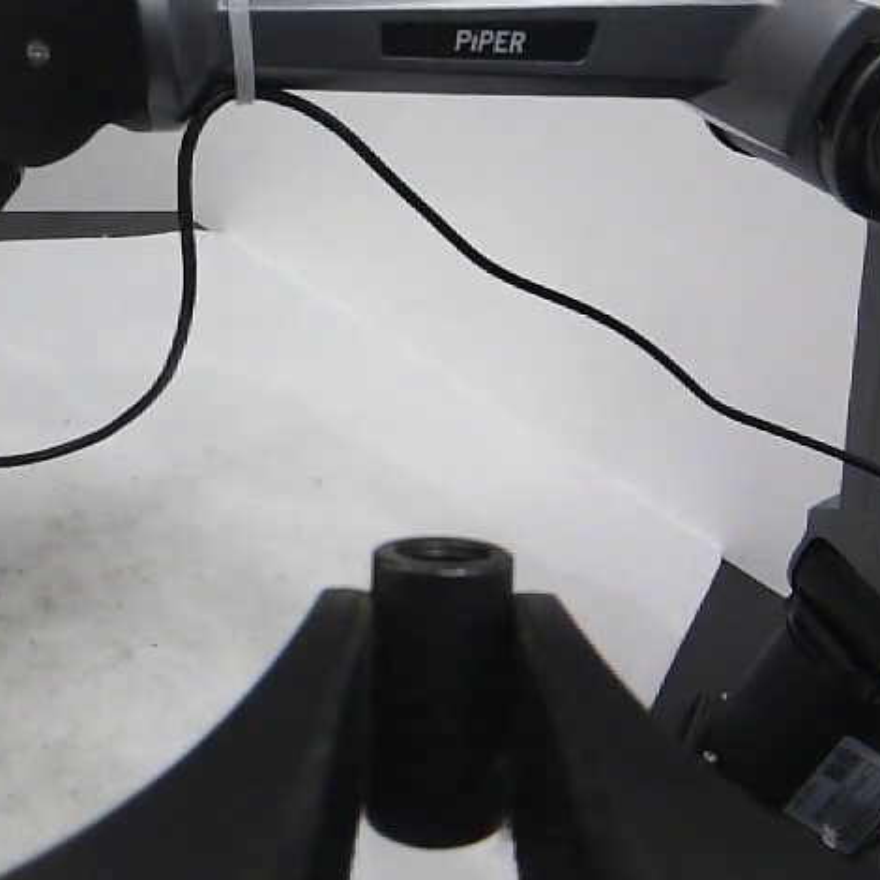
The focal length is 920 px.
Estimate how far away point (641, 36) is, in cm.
32.5
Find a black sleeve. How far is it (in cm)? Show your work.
Position in the image: (444, 684)
Endpoints: (437, 849), (447, 538)
Size in pixels = sqrt((447 - 437)**2 + (849 - 538)**2) = 311 px
Real size ~ 3.5 cm
Distance = focal length * real size / size in pixels = 920 * 3.5 / 311 = 10.4 cm
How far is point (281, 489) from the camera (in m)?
0.583
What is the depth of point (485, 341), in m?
0.832
